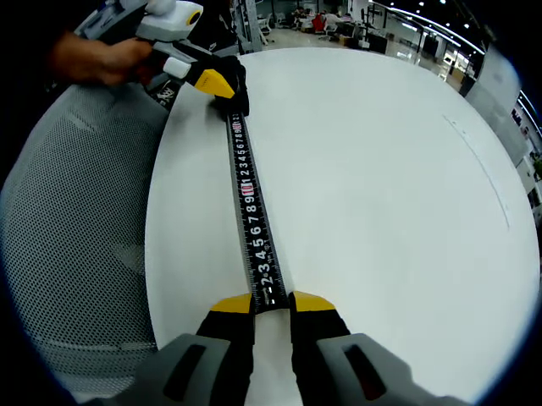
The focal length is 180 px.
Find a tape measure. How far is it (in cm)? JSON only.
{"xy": [262, 266], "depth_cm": 12.7}
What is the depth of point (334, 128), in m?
0.200
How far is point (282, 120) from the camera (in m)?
0.214
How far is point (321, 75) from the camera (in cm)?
28.0
